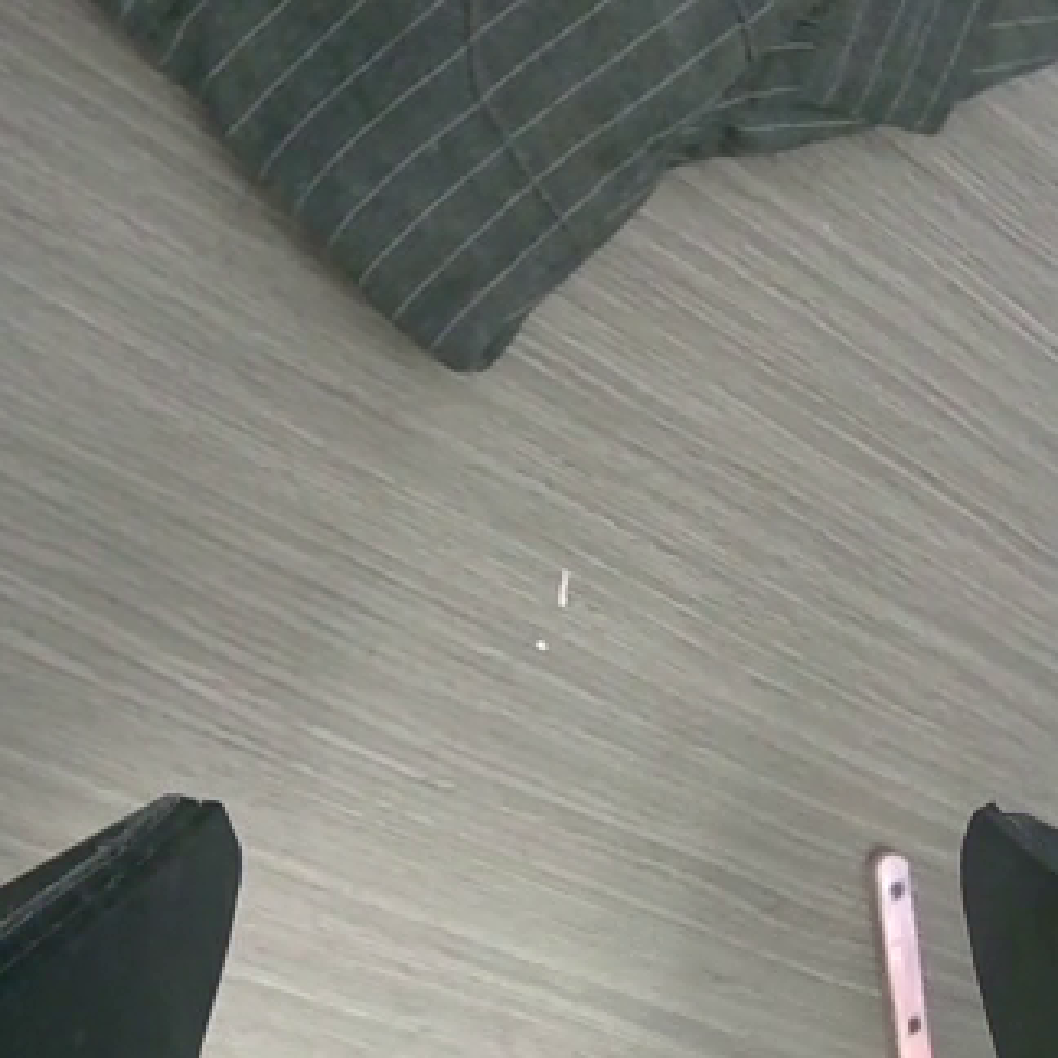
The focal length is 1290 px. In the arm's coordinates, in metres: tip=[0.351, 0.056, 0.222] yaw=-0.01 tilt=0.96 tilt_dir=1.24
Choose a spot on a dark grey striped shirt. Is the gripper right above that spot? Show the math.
Dark grey striped shirt: pixel (458, 76)
Where the gripper would land: (270, 760)
Gap right in the picture ≈ 0.033 m
Gap up in the picture ≈ 0.165 m
Picture right, in the arm's axes = (cos(yaw), sin(yaw)) = (cos(-0.01), sin(-0.01)) = (1.000, -0.010)
Picture up, in the arm's axes = (-sin(yaw), cos(yaw)) = (0.010, 1.000)
Move = gap right × picture right + gap up × picture up = 0.033 × (1.000, -0.010) + 0.165 × (0.010, 1.000) = (0.035, 0.165) m
New position = tip + move = (0.351, 0.056) + (0.035, 0.165) = (0.386, 0.221) m
Length of the move = √(0.035² + 0.165²) = 0.169 m
Lined up (within 0.02 m)? 0.169 ≥ 0.02, so no
